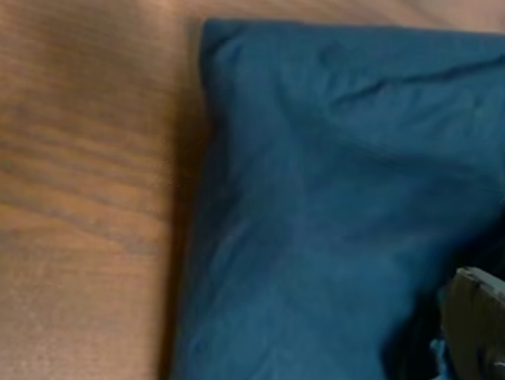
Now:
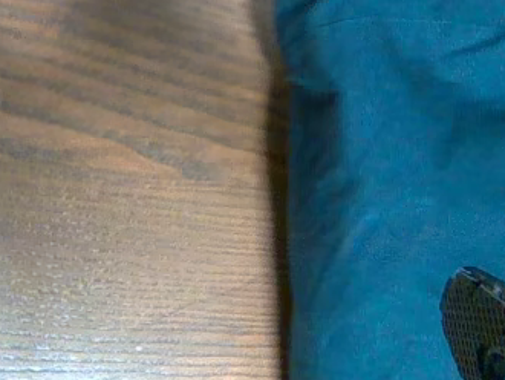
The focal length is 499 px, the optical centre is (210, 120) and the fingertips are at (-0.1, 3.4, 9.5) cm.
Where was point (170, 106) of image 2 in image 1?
[115, 185]
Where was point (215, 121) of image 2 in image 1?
[157, 199]
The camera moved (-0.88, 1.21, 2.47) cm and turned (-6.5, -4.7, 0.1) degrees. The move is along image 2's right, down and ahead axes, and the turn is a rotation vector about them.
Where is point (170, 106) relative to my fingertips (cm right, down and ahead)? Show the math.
In image 1: (115, 185)
Lens distortion: small
Corrected for the turn = (115, 185) rotated by (6.5, 4.7, -0.1) degrees = (158, 128)
Shift in y = 128 − 106 = 22 px
Pixels from centre = 128 − 120 = 8 px
Depth = (focal length × move down − pixels from centre × move ahead) / shift = (499 × 1.21 − 8 × 2.47) / 22 = (603.79 − 19.76) / 22 = 584.03 / 22 = 26.5 cm
Right of the camera = (x − centre x) × depth / focal length = (170 − 210) × 26.5 / 499 = -2.1 cm
Down from the camera = (y − centre y) × depth / focal length = (106 − 120) × 26.5 / 499 = -0.7 cm
Offset = (right, down, depth) − fingertips = (-2.1, -0.7, 26.5) − (-0.1, 3.4, 9.5) = (-2.0, -4.1, 17.0) cm
Between the fingers? no
